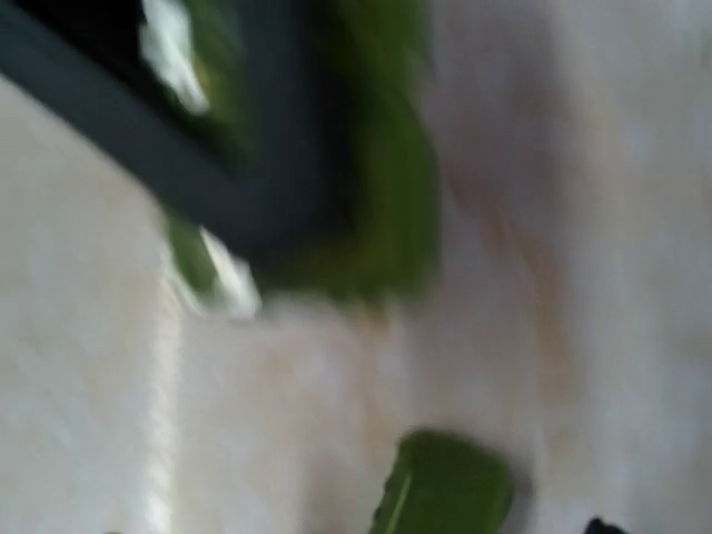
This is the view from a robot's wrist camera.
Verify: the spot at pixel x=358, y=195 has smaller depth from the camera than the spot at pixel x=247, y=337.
Yep.

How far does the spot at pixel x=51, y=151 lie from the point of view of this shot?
About 188 mm.

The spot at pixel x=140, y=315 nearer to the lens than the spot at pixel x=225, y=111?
Nope.

